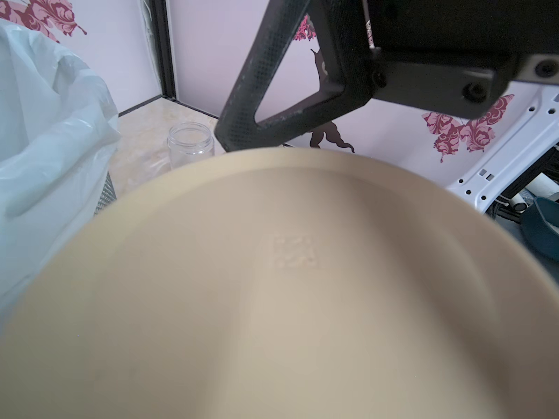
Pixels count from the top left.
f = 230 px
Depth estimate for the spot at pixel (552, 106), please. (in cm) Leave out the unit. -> 27
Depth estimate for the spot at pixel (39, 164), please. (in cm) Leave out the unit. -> 8
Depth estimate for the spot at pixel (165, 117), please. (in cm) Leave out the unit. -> 63
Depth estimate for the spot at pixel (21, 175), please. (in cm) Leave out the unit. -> 8
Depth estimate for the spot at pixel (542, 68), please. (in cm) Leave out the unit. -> 6
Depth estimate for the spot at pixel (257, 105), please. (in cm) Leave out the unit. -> 8
